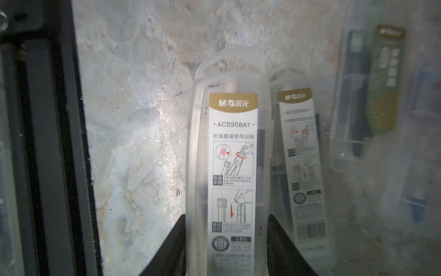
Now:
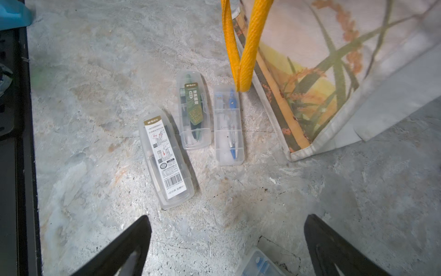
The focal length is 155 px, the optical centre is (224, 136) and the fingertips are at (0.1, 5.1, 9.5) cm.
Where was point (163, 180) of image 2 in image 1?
[294, 225]
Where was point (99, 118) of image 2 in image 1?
[184, 46]
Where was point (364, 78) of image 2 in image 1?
out of view
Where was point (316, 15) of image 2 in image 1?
out of view
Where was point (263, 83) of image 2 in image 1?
out of view
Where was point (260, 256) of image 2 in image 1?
out of view
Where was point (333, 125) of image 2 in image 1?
out of view
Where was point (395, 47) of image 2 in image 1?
out of view
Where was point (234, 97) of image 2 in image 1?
out of view
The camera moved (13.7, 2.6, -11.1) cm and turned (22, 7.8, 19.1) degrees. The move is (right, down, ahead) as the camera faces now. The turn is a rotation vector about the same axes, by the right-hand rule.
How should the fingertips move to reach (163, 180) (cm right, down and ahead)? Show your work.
Same point in image 1: (294, 225)
Lens distortion: small
Without the rotation = (294, 225) rotated by (-22, -7.8, -19.1) degrees = (330, 281)
Shift in x = 330 - 163 = 167 px
Pixels from centre = 330 - 224 = 106 px
Depth = (focal length × move right - pixels from centre × move ahead) / shift = (155 × 13.7 - 106 × (-11.1)) / 167 = (2123.5 - (-1176.6)) / 167 = 3300.1 / 167 = 19.8 cm
Right of the camera ≈ -7.8 cm
Down from the camera ≈ 5.3 cm
From the fingertips = (right, down, depth) - fingertips = (-7.8, 5.3, 19.8) - (0.1, 5.1, 9.5) = (-7.9, 0.2, 10.3) cm
Between the fingers? no
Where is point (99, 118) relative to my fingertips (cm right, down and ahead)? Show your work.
Same point in image 1: (184, 46)
Lens distortion: small
Without the rotation = (184, 46) rotated by (-22, -7.8, -19.1) degrees = (150, 130)
Shift in x = 150 - 99 = 51 px
Pixels from centre = 150 - 224 = -74 px
Depth = (focal length × move right - pixels from centre × move ahead) / shift = (155 × 13.7 - (-74) × (-11.1)) / 51 = (2123.5 - 821.4) / 51 = 1302.1 / 51 = 25.5 cm
Right of the camera = (x - centre x) × depth / focal length = (99 - 224) × 25.5 / 155 = -20.6 cm
Down from the camera = (y - centre y) × depth / focal length = (118 - 136) × 25.5 / 155 = -3.0 cm
From the fingertips = (right, down, depth) - fingertips = (-20.6, -3.0, 25.5) - (0.1, 5.1, 9.5) = (-20.7, -8.1, 16.0) cm
Between the fingers? no
